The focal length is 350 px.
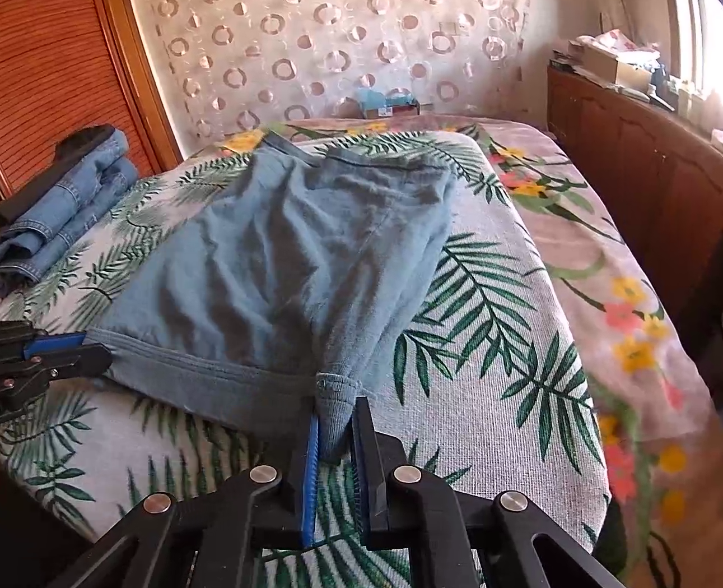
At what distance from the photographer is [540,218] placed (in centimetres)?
70.4

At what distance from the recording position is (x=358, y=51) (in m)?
1.644

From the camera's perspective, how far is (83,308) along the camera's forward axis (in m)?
0.237

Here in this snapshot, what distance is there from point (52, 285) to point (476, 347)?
17.17 inches

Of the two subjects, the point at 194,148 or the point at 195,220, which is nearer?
the point at 195,220

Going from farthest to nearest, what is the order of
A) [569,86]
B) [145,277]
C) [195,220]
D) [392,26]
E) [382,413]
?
[392,26]
[569,86]
[195,220]
[145,277]
[382,413]

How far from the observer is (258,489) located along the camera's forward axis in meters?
0.067

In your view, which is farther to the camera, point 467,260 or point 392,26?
point 392,26

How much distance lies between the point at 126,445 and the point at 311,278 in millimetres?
139

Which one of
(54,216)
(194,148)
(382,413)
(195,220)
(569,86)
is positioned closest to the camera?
(382,413)

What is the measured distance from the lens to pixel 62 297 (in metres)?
0.260

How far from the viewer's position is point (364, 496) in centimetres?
7.1

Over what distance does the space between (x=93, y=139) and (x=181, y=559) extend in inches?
22.28

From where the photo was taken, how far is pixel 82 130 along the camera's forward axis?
378mm

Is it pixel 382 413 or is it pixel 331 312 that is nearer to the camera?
pixel 382 413

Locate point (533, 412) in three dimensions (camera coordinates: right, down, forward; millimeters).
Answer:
(77, 50, 134)

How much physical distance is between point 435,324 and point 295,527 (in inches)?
5.29

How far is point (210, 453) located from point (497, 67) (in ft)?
7.064

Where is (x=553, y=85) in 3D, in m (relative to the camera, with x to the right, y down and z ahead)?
(1.126, -1.218, 1.508)

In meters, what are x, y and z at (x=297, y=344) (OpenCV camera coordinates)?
(-0.030, 0.024, 0.161)

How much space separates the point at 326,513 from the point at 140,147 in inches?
59.37

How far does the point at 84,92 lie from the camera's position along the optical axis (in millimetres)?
764

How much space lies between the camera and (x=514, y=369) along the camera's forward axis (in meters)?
0.152
